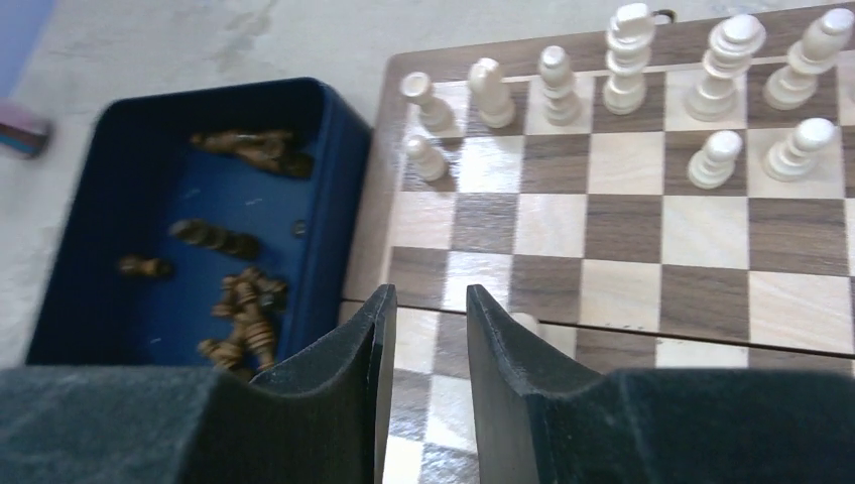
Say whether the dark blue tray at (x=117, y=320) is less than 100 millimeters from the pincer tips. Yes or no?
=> no
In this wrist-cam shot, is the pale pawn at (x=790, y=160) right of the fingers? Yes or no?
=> yes
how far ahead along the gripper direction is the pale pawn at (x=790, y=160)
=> 46 millimeters
